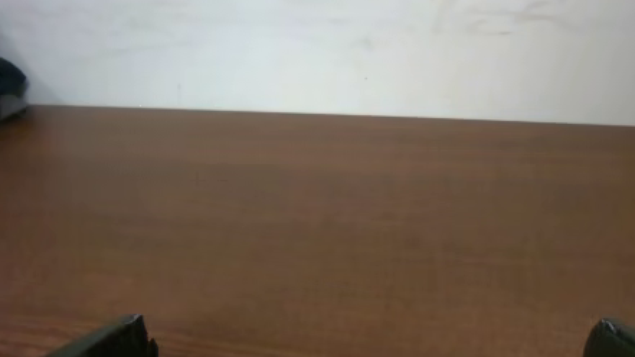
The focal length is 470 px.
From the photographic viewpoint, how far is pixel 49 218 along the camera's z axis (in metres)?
0.47

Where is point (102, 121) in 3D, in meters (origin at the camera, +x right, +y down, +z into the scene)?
(-0.287, -0.078, 0.664)

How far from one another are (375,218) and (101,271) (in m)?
0.23

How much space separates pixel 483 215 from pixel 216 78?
40.6 cm

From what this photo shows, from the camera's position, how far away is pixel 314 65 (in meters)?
0.61

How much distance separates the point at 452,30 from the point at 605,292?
1.135ft

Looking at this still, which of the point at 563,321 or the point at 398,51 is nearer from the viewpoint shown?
the point at 563,321

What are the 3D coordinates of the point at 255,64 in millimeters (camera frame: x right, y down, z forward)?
(-79, -151, 624)

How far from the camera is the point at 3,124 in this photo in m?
0.68

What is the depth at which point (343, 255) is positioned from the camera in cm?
38.4

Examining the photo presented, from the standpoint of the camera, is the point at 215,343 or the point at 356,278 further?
the point at 356,278

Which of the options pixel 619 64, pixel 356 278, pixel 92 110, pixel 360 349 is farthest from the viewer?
pixel 92 110

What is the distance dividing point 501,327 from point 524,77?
0.36m

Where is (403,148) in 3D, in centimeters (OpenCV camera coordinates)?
(10.1, -3.4, 53.3)

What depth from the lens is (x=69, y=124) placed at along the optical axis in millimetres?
661

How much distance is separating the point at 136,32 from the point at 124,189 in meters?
0.25

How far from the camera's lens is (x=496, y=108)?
1.897 feet

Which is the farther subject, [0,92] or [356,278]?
[0,92]

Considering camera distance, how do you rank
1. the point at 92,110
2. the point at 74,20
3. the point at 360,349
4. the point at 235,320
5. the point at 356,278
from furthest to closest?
the point at 92,110, the point at 74,20, the point at 356,278, the point at 235,320, the point at 360,349

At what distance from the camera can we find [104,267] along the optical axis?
1.304ft

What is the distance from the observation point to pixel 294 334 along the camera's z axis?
1.045ft

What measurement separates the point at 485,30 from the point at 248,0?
0.29m

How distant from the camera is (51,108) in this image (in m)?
0.72
